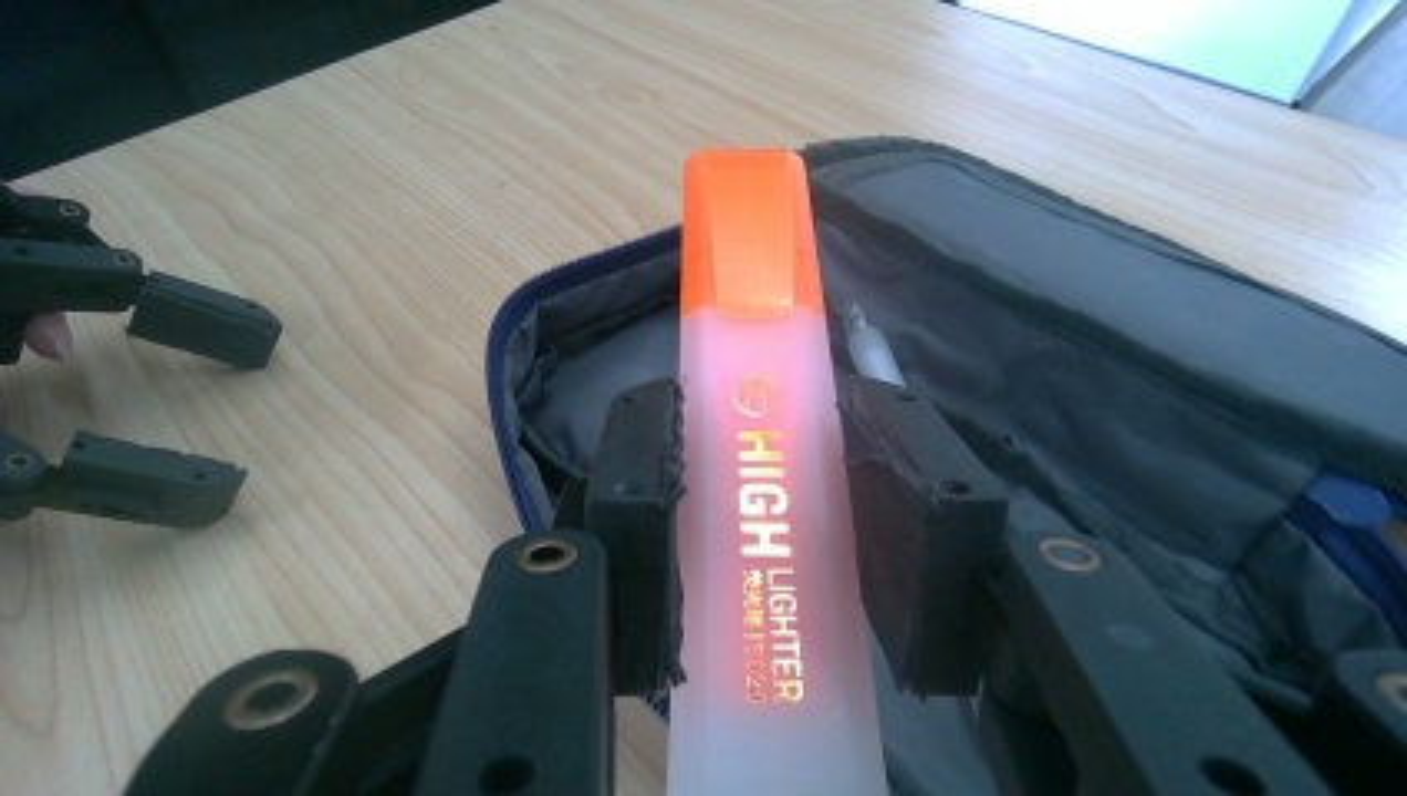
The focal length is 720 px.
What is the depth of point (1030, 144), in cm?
32.4
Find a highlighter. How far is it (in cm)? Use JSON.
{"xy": [774, 721], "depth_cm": 7.7}
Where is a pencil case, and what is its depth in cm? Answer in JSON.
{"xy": [1176, 406], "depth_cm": 17.8}
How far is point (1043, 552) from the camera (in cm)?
7.0
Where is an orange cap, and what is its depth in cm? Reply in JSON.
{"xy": [748, 273], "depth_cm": 11.5}
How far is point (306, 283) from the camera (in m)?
0.283
